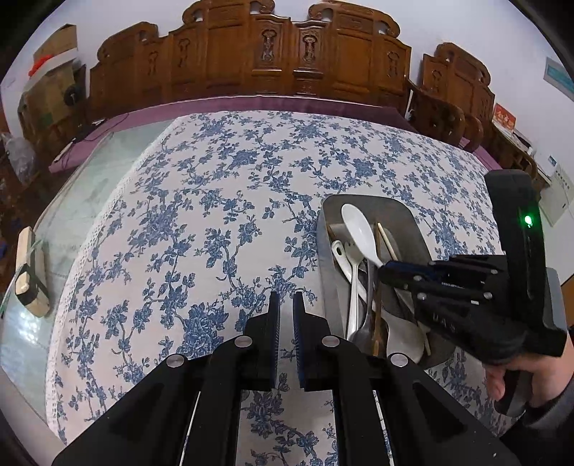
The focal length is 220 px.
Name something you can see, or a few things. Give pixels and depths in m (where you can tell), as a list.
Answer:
- tray (405,222): 0.261 m
- blue-flowered tablecloth (201,215): 0.297 m
- small wooden block (31,272)
- white spoon (359,229): 0.216 m

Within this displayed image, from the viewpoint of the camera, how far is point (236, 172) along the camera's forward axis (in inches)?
14.02

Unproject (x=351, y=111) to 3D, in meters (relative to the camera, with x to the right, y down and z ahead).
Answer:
(0.309, -0.635, 0.890)

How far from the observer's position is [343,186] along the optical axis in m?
0.352

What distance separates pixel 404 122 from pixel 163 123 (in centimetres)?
109.3

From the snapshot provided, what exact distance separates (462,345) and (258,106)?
41.12 inches

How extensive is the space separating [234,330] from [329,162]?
1.091 ft

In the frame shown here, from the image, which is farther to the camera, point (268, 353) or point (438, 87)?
point (438, 87)

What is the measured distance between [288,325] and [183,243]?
17.0 centimetres

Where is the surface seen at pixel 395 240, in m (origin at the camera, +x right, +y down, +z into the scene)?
(0.155, -0.005, 0.288)

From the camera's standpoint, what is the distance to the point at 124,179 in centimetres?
34.7

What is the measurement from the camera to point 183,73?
0.876m

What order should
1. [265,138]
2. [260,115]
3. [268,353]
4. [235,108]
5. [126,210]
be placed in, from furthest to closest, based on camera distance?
[235,108]
[260,115]
[265,138]
[126,210]
[268,353]

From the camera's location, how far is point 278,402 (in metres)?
0.168

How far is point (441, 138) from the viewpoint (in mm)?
703

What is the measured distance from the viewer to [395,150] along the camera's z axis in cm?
46.0

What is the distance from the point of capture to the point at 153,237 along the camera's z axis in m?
0.272

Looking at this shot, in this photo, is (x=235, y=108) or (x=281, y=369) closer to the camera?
(x=281, y=369)
